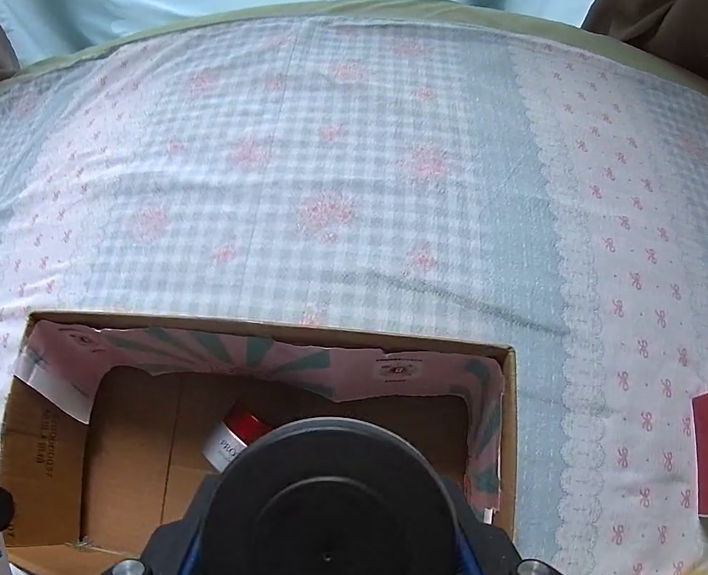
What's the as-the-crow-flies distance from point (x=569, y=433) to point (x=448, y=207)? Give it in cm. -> 20.7 cm
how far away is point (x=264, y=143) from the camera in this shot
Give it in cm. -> 41.6 cm
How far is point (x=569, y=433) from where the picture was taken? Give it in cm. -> 28.5 cm
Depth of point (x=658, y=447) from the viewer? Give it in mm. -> 271 mm
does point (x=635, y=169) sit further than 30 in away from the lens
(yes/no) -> no
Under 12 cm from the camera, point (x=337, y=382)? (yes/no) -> no
